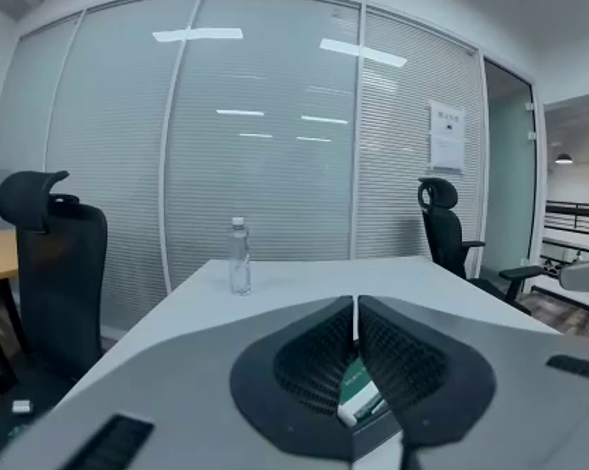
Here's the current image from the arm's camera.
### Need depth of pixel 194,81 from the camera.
1.029m.

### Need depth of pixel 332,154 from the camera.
1.122m.

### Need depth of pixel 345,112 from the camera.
1.066m.

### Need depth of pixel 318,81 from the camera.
1.027m.

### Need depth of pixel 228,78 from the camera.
1.027m.

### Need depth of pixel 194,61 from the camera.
1.000m.

